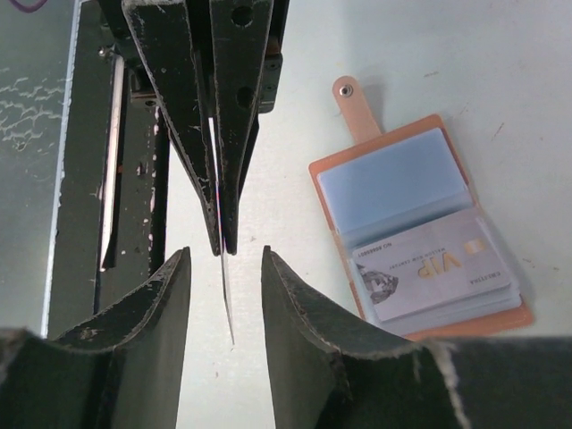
Q1. To narrow the gripper's gap from the card holder at (419,232), is a move to the left or to the right needed?
A1. right

Q2. Please indicate whether the robot's gripper is to the left or right of the grey VIP credit card at (432,268) in the image.
A2. left

